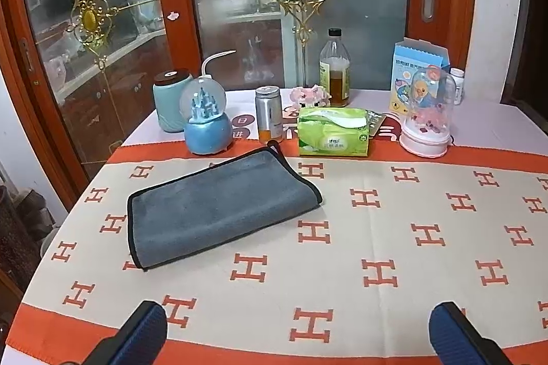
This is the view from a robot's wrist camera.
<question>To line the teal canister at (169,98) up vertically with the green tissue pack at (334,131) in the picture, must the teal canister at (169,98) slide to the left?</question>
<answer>no</answer>
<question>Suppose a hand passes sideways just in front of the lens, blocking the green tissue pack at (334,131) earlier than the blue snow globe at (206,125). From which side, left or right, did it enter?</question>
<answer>right</answer>
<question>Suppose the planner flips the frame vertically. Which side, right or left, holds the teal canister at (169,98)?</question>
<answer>left</answer>
